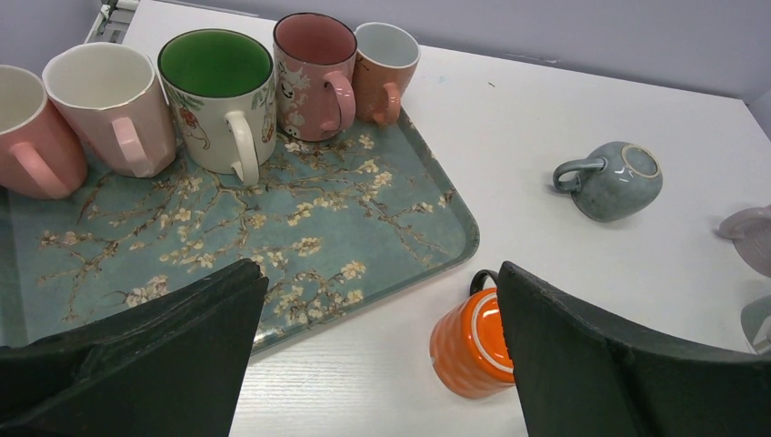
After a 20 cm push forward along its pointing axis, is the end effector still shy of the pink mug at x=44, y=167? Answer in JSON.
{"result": false}
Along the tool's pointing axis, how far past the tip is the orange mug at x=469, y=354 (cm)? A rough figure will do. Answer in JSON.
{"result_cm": 4}
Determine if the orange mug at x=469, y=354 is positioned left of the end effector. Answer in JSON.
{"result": false}
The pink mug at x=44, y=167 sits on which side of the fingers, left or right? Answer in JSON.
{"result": "left"}
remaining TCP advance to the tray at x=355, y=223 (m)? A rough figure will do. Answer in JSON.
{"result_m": 0.20}
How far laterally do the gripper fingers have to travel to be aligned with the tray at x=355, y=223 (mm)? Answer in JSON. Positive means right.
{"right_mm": -38}
